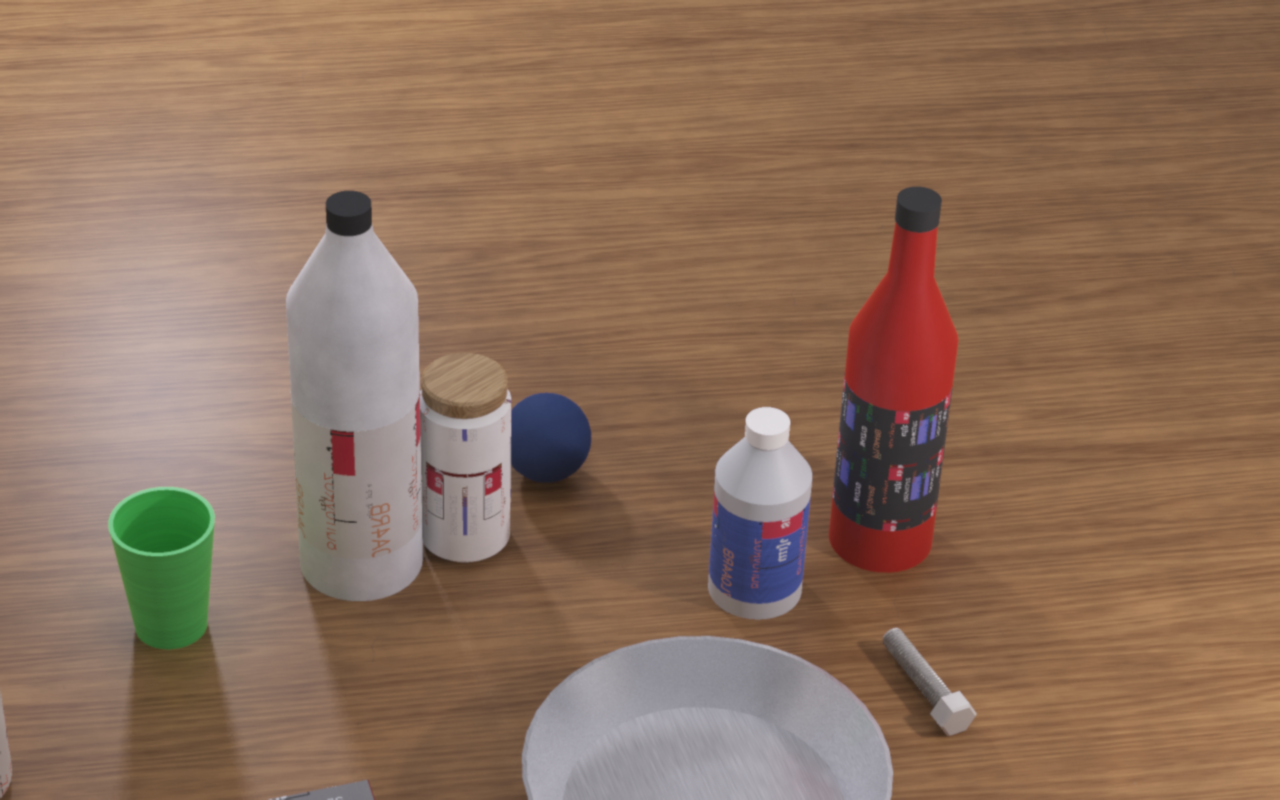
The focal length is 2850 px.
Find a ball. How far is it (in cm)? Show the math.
Pixel: (548, 437)
Opposite edges: (551, 393), (551, 481)
Size in the image = 481 - 393 = 88 px
Real size: about 6.5 cm
Distance from the camera = focal length * real size / size in the image = 2850 * 6.5 / 88 = 210.5 cm
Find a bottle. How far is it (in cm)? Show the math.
Pixel: (355, 410)
Opposite edges: (291, 397), (419, 393)
Size in the image = sqrt((419 - 291)^2 + (397 - 393)^2) = 128 px
Real size: about 8.6 cm
Distance from the camera = focal length * real size / size in the image = 2850 * 8.6 / 128 = 191.5 cm
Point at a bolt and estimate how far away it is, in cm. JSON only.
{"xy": [940, 697], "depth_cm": 193.6}
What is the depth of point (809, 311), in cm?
230.5
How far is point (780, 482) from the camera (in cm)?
195.2
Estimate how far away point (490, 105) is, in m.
2.528
